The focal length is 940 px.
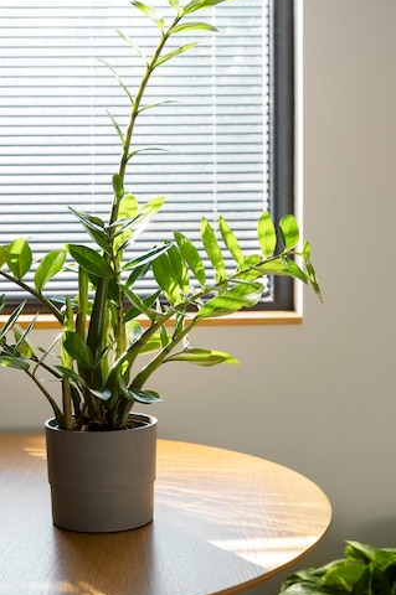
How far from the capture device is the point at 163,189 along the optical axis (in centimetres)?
224

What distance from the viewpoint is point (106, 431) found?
1296 mm

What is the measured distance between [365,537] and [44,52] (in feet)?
4.41

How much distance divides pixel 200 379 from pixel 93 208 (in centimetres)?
48

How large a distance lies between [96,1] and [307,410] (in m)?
1.06

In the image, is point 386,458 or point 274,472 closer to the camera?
point 274,472

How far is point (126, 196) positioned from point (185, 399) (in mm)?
729

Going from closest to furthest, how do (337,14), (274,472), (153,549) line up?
(153,549), (274,472), (337,14)

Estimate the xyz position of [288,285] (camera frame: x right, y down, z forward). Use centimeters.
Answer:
(21, -3, 222)

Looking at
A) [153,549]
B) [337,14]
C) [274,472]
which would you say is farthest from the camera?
[337,14]

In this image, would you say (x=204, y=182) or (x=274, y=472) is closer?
(x=274, y=472)

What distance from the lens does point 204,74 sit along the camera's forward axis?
7.21 feet

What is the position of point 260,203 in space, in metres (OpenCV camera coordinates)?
(0.15, -0.22, 2.25)

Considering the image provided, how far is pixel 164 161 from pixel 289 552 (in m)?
1.19

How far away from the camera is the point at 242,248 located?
7.40ft

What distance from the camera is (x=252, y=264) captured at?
1383 mm

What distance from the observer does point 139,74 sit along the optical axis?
7.25 feet

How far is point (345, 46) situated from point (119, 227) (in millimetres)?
1031

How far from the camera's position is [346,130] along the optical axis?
2.11m

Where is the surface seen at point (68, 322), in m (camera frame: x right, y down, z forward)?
(-0.19, 0.04, 1.37)

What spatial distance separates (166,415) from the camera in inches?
82.9

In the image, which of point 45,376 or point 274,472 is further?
point 45,376

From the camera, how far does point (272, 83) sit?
221cm
